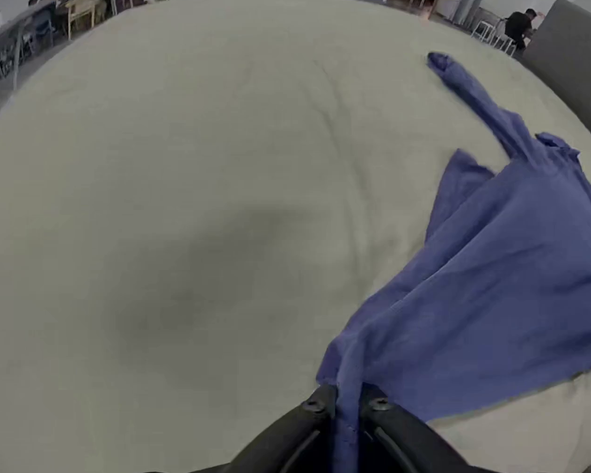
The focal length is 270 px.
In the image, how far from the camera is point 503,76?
0.55 m

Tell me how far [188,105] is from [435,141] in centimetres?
28.3

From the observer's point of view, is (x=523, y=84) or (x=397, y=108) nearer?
(x=397, y=108)

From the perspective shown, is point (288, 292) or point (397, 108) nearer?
point (288, 292)

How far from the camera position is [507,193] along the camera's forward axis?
237 mm

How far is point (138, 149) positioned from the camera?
230mm

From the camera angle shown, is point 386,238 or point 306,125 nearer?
point 386,238

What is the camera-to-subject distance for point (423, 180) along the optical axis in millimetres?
231

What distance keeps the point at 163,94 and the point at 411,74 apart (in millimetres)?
378

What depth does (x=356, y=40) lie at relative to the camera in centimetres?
44.6

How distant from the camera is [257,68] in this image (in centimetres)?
32.9

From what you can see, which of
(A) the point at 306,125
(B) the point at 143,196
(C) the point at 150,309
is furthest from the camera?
(A) the point at 306,125

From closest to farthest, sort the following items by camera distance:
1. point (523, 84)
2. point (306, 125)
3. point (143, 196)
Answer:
1. point (143, 196)
2. point (306, 125)
3. point (523, 84)

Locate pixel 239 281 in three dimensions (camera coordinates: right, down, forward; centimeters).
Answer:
(-3.6, 2.8, 16.7)

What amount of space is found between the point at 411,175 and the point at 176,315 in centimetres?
22.6

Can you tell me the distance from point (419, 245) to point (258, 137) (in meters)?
0.17

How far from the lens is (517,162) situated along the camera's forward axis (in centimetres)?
27.9

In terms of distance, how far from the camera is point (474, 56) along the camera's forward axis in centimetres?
60.1

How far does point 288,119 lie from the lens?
0.26m

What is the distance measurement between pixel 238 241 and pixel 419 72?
44.2 centimetres

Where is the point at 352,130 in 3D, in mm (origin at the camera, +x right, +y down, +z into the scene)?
(55, -111, 260)

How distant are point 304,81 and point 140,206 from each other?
0.815 feet

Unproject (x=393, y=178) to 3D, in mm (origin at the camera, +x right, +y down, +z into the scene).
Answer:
(87, -55, 228)
